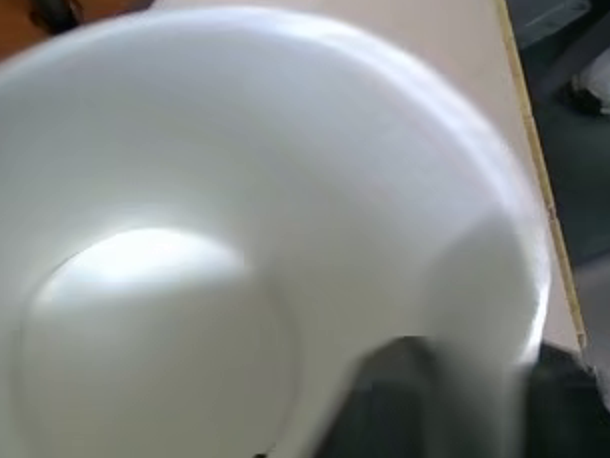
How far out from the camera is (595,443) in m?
0.07

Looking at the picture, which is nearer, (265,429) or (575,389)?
(575,389)

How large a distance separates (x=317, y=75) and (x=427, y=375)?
0.04 metres

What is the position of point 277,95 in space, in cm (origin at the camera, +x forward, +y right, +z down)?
(9.5, -0.3, -1.5)

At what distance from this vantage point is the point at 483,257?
8.6cm

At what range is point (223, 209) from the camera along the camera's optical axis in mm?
126

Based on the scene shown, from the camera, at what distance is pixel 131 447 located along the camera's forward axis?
134 millimetres

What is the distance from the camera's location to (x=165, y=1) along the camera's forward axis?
18.6 centimetres

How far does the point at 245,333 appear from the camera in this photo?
0.464 ft

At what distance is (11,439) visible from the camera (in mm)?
124

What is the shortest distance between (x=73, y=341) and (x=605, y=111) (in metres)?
0.82

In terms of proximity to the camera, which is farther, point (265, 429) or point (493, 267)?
point (265, 429)

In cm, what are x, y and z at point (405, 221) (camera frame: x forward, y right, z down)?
(9.8, 1.2, -0.1)

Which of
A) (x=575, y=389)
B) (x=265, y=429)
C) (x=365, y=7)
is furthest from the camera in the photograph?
(x=365, y=7)

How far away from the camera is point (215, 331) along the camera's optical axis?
0.14 m

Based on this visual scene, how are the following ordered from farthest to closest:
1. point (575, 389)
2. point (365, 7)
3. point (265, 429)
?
point (365, 7)
point (265, 429)
point (575, 389)

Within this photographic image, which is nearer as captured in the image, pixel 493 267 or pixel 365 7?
pixel 493 267

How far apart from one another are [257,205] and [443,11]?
0.297 feet

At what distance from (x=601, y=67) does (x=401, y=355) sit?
81.0 centimetres

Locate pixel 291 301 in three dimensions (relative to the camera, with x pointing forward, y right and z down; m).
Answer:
(0.138, -0.002, 0.013)

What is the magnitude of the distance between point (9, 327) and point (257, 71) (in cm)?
6.3

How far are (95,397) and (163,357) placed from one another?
0.51 inches

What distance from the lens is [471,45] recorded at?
187mm
